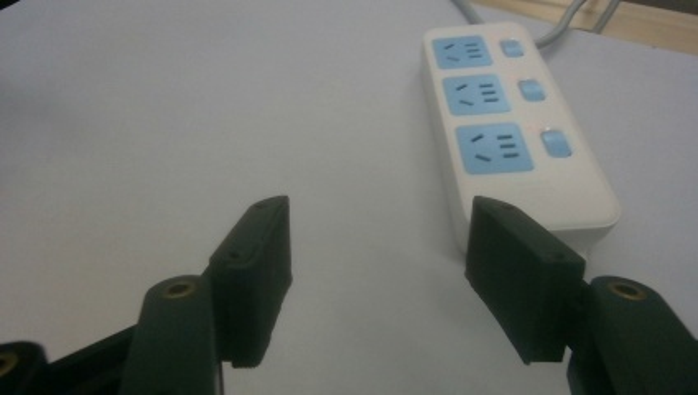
(1) Distance, point column 377, row 84 to the white power strip at column 509, row 130? Tell me briefly.
Solution: roughly 0.111 meters
(2) I want to know how far point column 165, row 203 is from point column 478, row 132. Tell me briefly.
Solution: Best guess: 0.193 meters.
(3) The white power strip at column 509, row 130 and point column 377, row 84: which one is nearer to the camera? Tell me briefly.
Solution: Closer: the white power strip at column 509, row 130
(4) From the camera, how far is point column 478, row 132? Tell me briefly.
Solution: It's about 0.193 meters away.
(5) Tell me the distance from the viewpoint to point column 484, row 78. Tell me briefly.
Solution: Somewhere near 0.217 meters.
(6) Is it point column 392, row 242 or point column 165, row 203 that's farther from the camera? Tell me briefly.
Solution: point column 165, row 203
(7) Which of these two is further from the camera: point column 453, row 264, point column 221, row 97? Tell me briefly.
Solution: Point column 221, row 97 is the more distant one.
